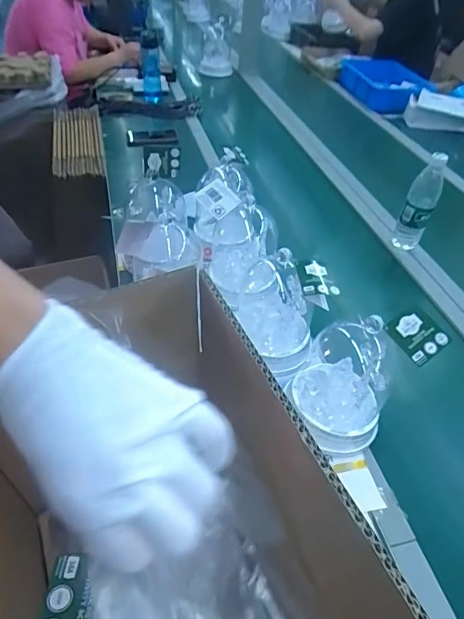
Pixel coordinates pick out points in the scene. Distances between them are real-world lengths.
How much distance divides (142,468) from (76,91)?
2.064 metres

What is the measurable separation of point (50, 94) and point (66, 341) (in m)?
1.665

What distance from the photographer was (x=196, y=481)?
20.8 cm

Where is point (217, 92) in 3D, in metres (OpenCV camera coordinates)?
(-0.075, -1.109, 2.216)

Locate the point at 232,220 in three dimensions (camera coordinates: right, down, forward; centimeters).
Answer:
(0.1, -18.4, 89.3)

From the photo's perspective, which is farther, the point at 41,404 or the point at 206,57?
the point at 206,57

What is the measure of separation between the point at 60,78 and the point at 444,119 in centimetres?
150.4

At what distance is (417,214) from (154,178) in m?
0.607

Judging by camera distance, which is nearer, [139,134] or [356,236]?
[356,236]

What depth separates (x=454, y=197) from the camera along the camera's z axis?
1090 mm

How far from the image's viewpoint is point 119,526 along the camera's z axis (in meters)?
0.191

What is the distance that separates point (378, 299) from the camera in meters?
1.138

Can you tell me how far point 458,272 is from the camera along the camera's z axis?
1.164m

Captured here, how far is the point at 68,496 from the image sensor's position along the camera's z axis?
0.617 ft

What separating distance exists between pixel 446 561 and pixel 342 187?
3.336ft

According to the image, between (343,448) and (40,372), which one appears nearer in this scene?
(40,372)

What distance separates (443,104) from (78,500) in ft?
6.443

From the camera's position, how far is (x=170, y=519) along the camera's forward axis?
0.199 m

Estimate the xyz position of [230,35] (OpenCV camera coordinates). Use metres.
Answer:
(-0.008, -1.438, 2.268)

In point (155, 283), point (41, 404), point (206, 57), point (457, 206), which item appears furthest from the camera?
point (206, 57)

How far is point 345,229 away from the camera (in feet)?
4.233

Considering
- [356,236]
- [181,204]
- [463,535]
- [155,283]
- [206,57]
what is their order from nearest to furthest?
[155,283], [463,535], [181,204], [356,236], [206,57]

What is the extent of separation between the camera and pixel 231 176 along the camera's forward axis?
0.951m
